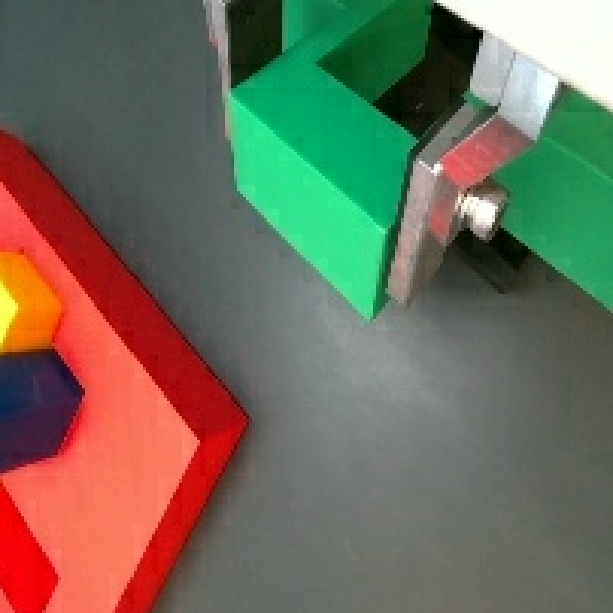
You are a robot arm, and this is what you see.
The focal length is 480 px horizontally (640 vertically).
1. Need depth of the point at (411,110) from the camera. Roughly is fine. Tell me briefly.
It's about 0.23 m away.
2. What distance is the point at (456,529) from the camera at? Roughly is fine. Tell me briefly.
Approximately 0.23 m.
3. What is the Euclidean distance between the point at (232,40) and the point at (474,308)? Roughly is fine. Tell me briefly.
About 0.15 m apart.
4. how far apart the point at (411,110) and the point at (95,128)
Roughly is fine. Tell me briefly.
Looks like 0.21 m.
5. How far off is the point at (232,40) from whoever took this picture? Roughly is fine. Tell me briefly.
0.15 m, roughly.
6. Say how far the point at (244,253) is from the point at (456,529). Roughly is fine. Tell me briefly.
Straight line: 0.15 m.
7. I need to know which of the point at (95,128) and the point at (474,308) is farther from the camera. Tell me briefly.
The point at (95,128) is further away.
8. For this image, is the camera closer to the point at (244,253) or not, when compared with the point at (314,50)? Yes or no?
No.
